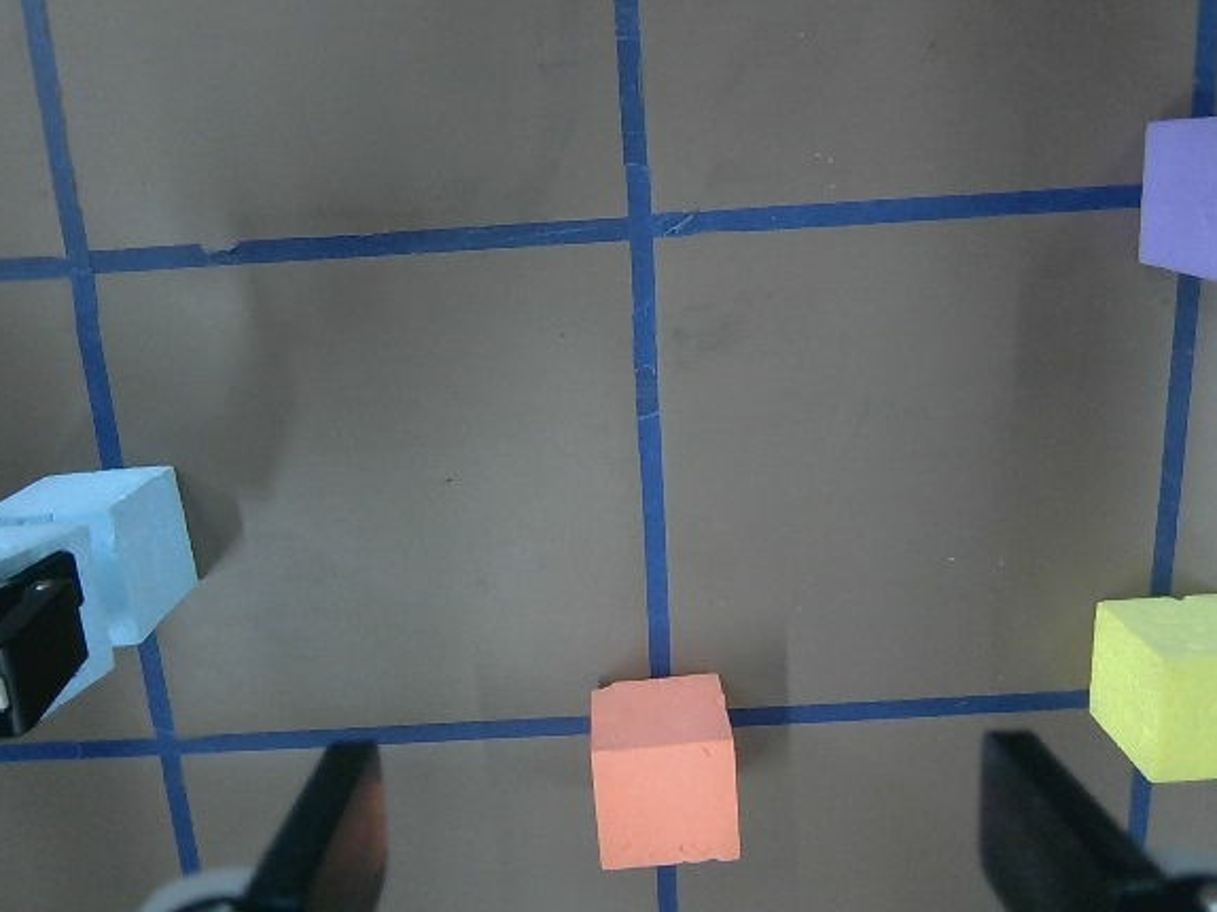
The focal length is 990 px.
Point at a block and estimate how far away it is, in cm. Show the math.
Location: (666, 790)
Endpoints: (657, 680), (671, 864)
Apparent span = sqrt((671 - 657)^2 + (864 - 680)^2) = 185 px
True span: about 7.9 cm
Distance = focal length * true span / apparent span = 990 * 7.9 / 185 = 42.3 cm
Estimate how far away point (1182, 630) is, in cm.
42.9
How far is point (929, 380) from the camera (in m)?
0.438
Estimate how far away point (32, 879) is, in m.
0.508
